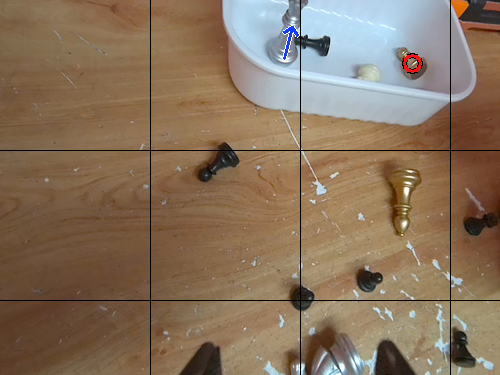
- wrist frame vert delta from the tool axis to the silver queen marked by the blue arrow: 7 cm up
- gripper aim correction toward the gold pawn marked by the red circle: 13 cm to the right, then 4 cm up
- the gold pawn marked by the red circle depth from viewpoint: 36 cm
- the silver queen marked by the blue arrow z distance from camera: 29 cm
